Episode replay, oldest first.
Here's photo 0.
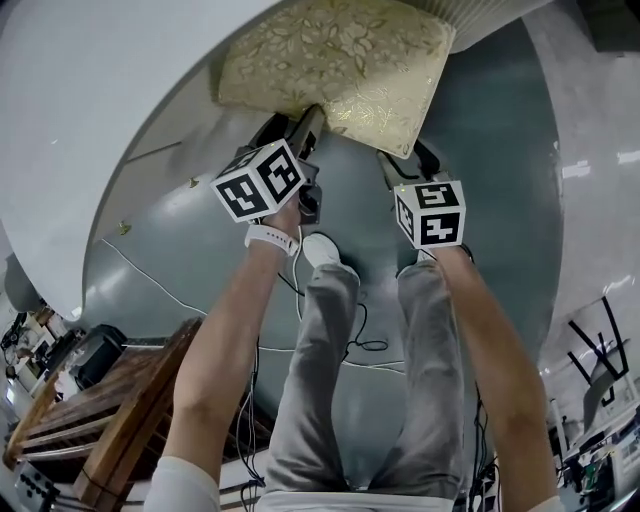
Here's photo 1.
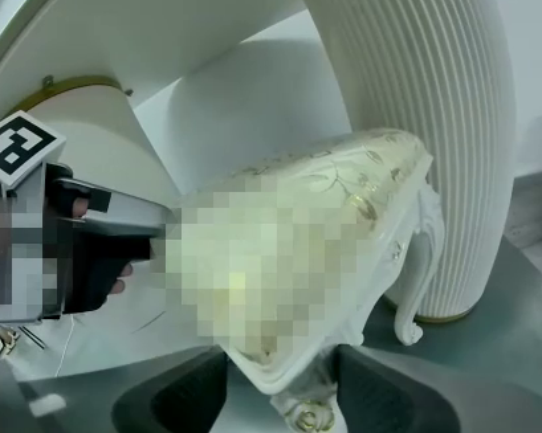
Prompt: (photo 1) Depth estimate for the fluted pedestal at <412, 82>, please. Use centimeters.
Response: 18.0 centimetres

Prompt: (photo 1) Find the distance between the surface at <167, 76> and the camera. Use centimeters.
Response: 51.6 centimetres

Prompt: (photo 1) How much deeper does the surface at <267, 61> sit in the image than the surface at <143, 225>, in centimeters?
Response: 39.2 centimetres

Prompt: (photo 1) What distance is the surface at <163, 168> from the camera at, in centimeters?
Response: 46.0 centimetres

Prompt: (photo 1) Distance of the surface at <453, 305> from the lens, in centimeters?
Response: 28.2 centimetres

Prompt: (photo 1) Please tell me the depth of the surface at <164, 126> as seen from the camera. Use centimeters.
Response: 65.1 centimetres

